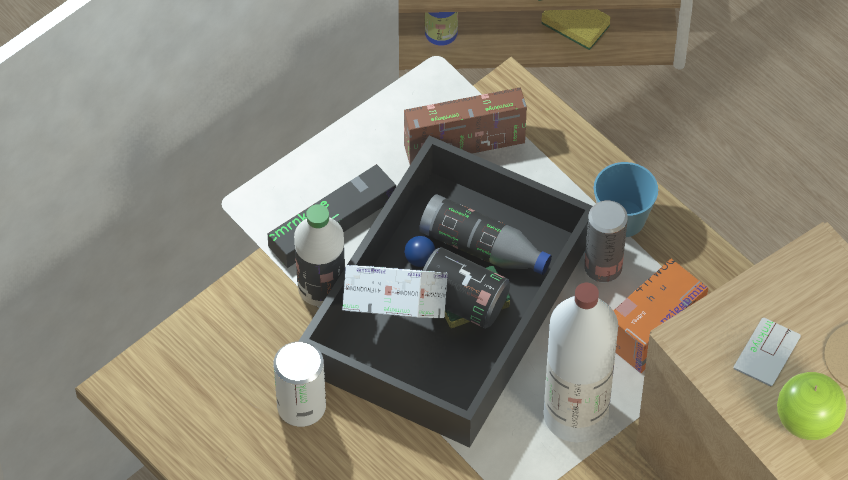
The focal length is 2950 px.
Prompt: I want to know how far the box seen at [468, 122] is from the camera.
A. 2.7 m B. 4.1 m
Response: B

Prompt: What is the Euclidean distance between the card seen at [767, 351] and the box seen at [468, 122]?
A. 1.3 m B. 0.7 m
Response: B

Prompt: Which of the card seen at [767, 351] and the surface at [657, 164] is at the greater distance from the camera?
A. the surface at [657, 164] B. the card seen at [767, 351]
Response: A

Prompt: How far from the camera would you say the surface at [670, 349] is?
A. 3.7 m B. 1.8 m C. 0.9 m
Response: A

